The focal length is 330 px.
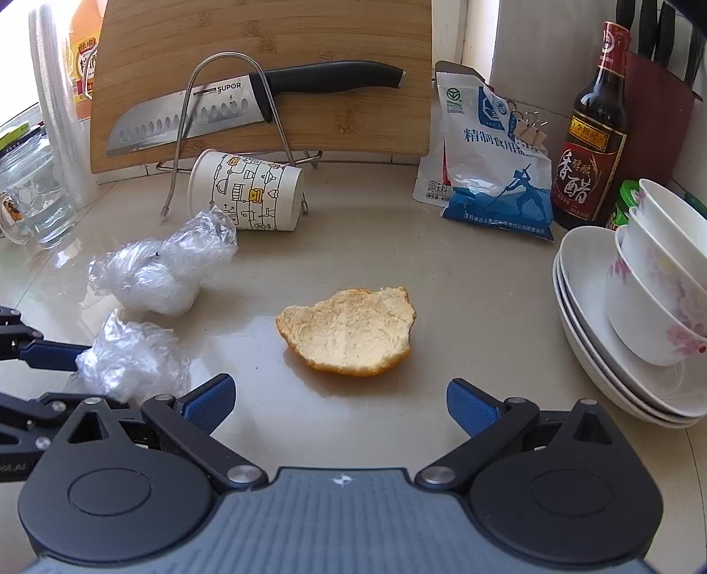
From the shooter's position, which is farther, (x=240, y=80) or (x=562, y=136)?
(x=562, y=136)

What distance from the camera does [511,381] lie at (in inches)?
6.87

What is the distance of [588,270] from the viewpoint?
200 millimetres

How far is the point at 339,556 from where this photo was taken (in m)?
0.04

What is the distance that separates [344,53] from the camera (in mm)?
228

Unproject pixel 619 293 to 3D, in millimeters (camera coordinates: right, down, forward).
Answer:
(173, -6, 150)

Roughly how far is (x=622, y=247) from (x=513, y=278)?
0.10 m

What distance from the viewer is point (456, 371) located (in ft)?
0.59

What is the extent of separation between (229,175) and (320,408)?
17.7cm

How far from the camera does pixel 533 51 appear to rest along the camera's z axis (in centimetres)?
24.7

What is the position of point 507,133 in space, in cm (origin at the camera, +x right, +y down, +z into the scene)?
(16.4, -16.7, 26.3)

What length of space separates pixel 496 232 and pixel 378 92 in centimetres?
16.6

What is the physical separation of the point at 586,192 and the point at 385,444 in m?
0.31

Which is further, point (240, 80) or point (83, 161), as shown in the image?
point (83, 161)

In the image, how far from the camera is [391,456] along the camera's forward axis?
14.7 cm

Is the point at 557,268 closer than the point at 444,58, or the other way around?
the point at 557,268

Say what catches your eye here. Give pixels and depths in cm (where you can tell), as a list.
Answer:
- wire rack [180,132]
- pale stone counter [464,309]: 21.3 cm
- printed paper cup [248,196]: 22.8 cm
- orange peel [348,331]: 18.0 cm
- broad knife [248,103]: 23.8 cm
- blue-and-white salt bag [491,176]: 25.9 cm

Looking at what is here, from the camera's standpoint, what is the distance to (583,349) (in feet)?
0.49
